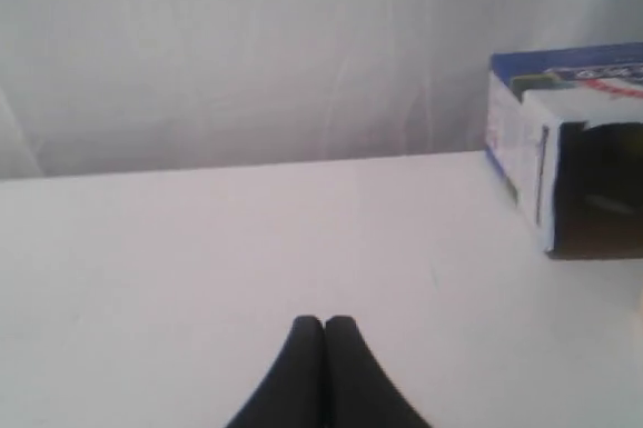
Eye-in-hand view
Measured from the fingertips, the box near [580, 133] is 16 inches away.
